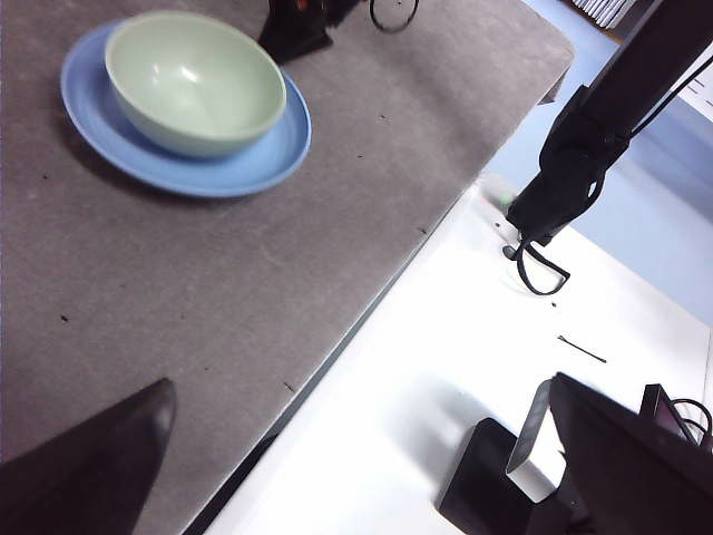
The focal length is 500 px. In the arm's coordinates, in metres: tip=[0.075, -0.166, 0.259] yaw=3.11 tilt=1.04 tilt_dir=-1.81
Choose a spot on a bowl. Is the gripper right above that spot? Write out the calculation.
Bowl: at (196, 84)
Spot straight below the gripper: below the image
Offset right in the image ≈ -0.099 m
Offset up in the image ≈ 0.381 m
Image right, in the arm's axes = (cos(yaw), sin(yaw)) = (cos(3.11), sin(3.11)) = (-1.000, 0.032)
Image up, in the arm's axes = (-sin(yaw), cos(yaw)) = (-0.032, -1.000)
Move = offset right × image right + offset up × image up = -0.099 × (-1.000, 0.032) + 0.381 × (-0.032, -1.000) = (0.087, -0.384) m
Goal = tip + move = (0.075, -0.166) + (0.087, -0.384) = (0.162, -0.550) m
Length of the move = √(0.087² + (-0.384)²) = 0.394 m
Lined up (within 0.02 m)? 0.394 ≥ 0.02, so no
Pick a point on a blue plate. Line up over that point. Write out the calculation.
Blue plate: at (261, 166)
Spot straight below the gripper: below the image
Offset right in the image ≈ -0.026 m
Offset up in the image ≈ 0.305 m
Image right, in the arm's axes = (cos(yaw), sin(yaw)) = (cos(3.11), sin(3.11)) = (-1.000, 0.032)
Image up, in the arm's axes = (-sin(yaw), cos(yaw)) = (-0.032, -1.000)
Move = offset right × image right + offset up × image up = -0.026 × (-1.000, 0.032) + 0.305 × (-0.032, -1.000) = (0.016, -0.306) m
Goal = tip + move = (0.075, -0.166) + (0.016, -0.306) = (0.091, -0.472) m
Length of the move = √(0.016² + (-0.306)²) = 0.306 m
Lined up before moving (within 0.02 m)? 0.306 ≥ 0.02, so no
